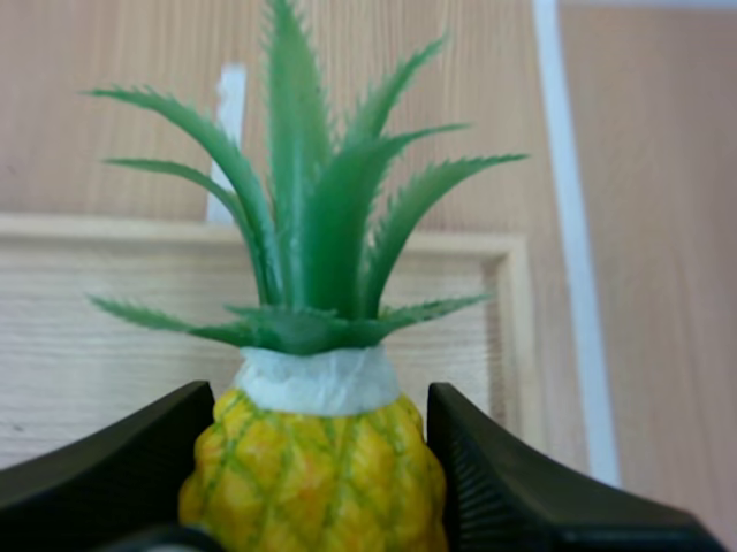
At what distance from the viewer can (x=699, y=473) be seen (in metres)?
0.21

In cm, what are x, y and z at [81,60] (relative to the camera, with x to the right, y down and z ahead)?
(-17.0, -12.8, 25.9)

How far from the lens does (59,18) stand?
0.27 m

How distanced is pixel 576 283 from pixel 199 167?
0.691 ft

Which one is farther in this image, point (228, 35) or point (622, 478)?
point (228, 35)

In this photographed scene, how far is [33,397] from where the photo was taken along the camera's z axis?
19.2 centimetres

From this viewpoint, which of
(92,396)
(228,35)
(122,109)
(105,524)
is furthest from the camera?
(228,35)

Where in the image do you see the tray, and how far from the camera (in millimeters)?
(105, 334), 202 millimeters

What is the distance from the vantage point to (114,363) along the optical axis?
0.20 m

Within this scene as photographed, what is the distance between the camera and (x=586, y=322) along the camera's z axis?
0.23 meters

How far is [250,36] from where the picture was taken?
27.3cm

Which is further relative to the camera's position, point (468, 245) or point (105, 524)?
point (468, 245)

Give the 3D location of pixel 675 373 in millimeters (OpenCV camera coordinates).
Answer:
(152, 47, 223)

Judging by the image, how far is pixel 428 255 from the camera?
234 mm

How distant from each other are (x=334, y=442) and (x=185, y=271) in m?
0.15

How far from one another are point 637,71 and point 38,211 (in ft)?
1.18

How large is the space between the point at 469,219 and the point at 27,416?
226 mm

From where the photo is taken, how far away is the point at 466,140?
25.9 cm

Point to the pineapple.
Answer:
[317, 461]
